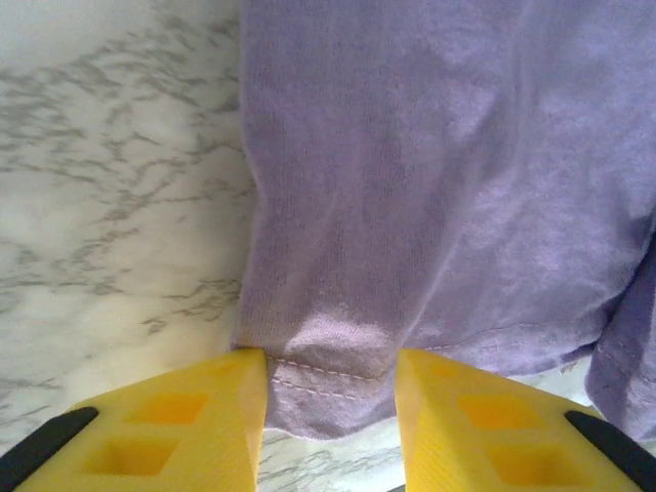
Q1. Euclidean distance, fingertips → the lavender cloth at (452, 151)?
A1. Right now, the lavender cloth at (452, 151) is 5.6 centimeters from the gripper tips.

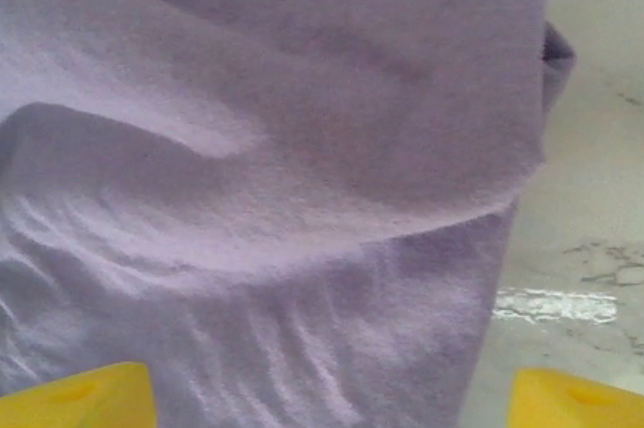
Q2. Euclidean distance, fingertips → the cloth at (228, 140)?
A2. Right now, the cloth at (228, 140) is 5.7 centimeters from the gripper tips.

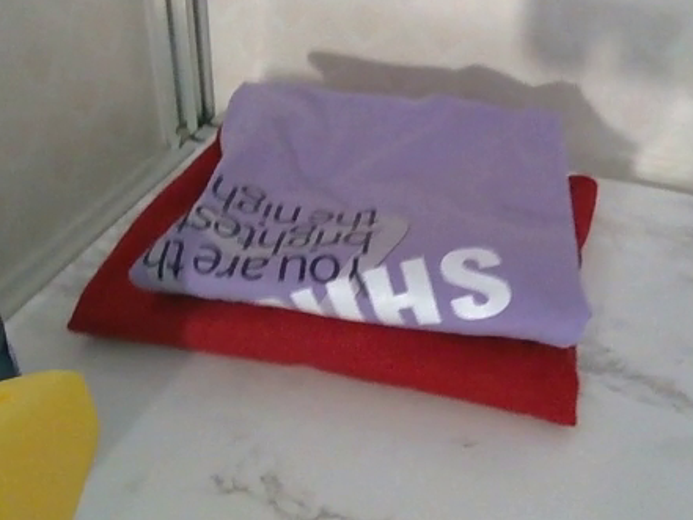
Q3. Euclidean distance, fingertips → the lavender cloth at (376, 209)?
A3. Right now, the lavender cloth at (376, 209) is 21.7 centimeters from the gripper tips.

